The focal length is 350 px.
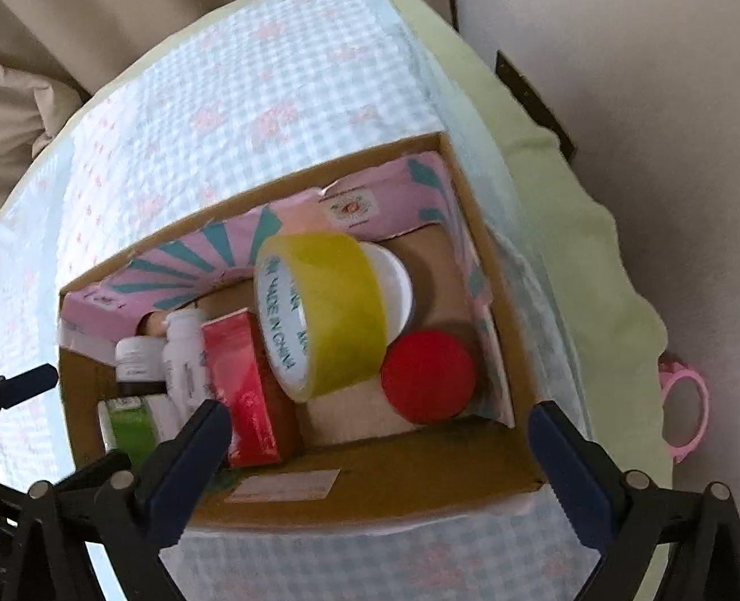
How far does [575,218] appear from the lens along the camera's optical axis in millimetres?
239

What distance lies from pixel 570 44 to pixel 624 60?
0.327 ft

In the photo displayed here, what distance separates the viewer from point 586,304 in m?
0.217

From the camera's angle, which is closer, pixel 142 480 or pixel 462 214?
pixel 142 480

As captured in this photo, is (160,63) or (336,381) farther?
(160,63)

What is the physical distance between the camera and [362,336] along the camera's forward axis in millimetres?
168

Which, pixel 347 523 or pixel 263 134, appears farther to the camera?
pixel 263 134

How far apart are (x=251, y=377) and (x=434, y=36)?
1.277 feet

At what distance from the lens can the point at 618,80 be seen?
0.251 meters

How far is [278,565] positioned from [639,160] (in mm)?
534

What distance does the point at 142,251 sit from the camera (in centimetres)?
19.1

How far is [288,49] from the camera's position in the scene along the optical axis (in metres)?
0.319

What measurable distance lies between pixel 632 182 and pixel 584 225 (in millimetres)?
180

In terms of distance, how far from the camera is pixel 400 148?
0.157 metres

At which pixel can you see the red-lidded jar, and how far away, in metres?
[428, 376], 0.184 metres

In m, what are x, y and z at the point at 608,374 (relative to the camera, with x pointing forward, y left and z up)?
(0.203, -0.170, -0.053)

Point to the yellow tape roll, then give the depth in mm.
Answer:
(329, 309), 161 mm

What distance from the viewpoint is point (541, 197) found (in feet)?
0.805

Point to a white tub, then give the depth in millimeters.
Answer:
(394, 287), 187 millimeters

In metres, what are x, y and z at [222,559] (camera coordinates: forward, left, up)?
(0.224, 0.131, -0.227)

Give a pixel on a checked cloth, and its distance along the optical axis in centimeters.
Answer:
[263,82], 31.5 centimeters
